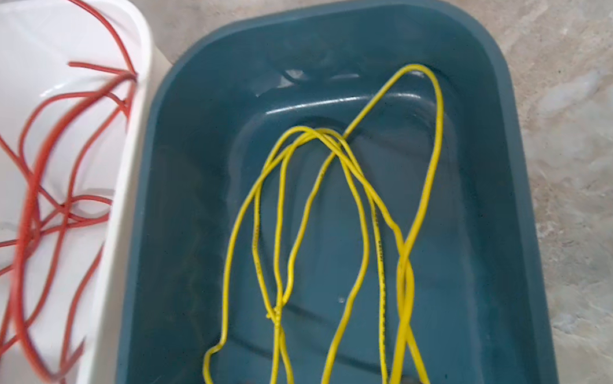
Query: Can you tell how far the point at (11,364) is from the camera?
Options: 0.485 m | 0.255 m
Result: 0.255 m
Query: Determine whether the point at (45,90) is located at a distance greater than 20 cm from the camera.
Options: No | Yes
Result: Yes
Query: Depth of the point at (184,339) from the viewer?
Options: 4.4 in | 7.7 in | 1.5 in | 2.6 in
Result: 7.7 in
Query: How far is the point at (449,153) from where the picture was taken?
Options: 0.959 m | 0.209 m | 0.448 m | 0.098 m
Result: 0.209 m
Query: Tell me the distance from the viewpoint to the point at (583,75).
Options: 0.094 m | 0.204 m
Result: 0.204 m
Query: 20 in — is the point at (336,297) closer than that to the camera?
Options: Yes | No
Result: Yes
